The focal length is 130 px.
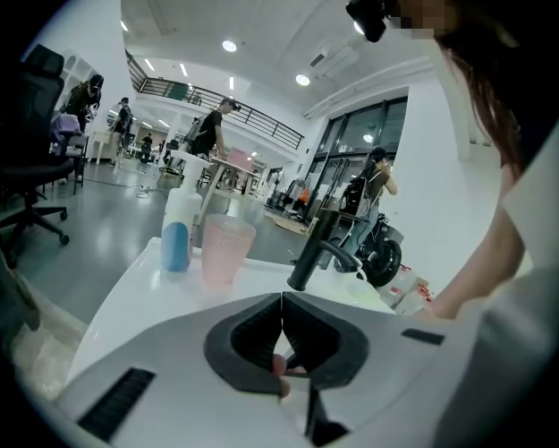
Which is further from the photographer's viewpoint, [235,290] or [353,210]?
[353,210]

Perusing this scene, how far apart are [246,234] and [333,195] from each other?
12.897ft

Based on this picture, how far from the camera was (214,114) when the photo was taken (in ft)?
4.777

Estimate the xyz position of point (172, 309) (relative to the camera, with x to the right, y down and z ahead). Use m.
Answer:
(-0.131, 0.104, 0.121)

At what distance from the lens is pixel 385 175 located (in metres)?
1.158

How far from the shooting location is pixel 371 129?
294.3cm

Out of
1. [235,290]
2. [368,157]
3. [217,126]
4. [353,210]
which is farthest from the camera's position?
[368,157]

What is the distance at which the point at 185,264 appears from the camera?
0.173 m

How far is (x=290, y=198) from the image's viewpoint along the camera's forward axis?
16.985 ft

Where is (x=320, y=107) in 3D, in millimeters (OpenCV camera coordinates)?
(1638, -4663, 4252)

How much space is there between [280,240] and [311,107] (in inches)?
245.87

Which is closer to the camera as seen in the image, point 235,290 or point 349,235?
point 235,290

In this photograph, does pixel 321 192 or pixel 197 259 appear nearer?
pixel 197 259

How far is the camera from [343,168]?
11.567 feet

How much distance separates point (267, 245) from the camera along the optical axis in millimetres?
1725

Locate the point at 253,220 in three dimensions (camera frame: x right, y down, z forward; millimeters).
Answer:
(-492, -60, 2522)

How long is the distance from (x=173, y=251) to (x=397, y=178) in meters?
3.001

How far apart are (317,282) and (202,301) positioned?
0.272 metres

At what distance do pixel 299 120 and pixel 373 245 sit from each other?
636.2cm

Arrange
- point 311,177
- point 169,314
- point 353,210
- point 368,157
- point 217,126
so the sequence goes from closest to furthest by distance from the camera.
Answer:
point 169,314 → point 353,210 → point 217,126 → point 368,157 → point 311,177

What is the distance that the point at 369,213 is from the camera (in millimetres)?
1241

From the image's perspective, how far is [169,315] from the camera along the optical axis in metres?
0.112

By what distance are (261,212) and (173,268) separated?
341.5cm
